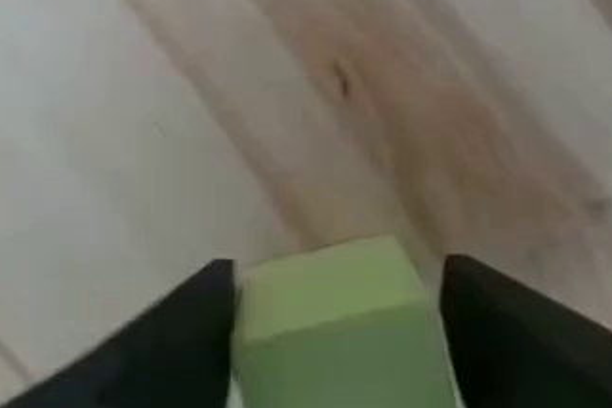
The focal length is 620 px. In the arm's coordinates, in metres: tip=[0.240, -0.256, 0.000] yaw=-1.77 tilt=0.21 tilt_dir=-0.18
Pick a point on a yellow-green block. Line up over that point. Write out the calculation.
Yellow-green block: pixel (344, 370)
Going straight down, the gripper lands at: (341, 284)
Gap right in the picture ≈ -0.001 m
Gap up in the picture ≈ -0.003 m
Picture right, in the arm's axes = (cos(yaw), sin(yaw)) = (cos(-1.77), sin(-1.77)) = (-0.198, -0.980)
Picture up, in the arm's axes = (-sin(yaw), cos(yaw)) = (0.980, -0.198)
Move = gap right * picture right + gap up * picture up = -0.001 * (-0.198, -0.980) + (-0.003) * (0.980, -0.198) = (-0.003, 0.002) m
Target = tip + move = (0.240, -0.256) + (-0.003, 0.002) = (0.237, -0.254) m
Length of the move = sqrt((-0.003)^2 + 0.002^2) = 0.004 m
Lined up before the move (within 0.02 m)? 0.004 < 0.02, so yes
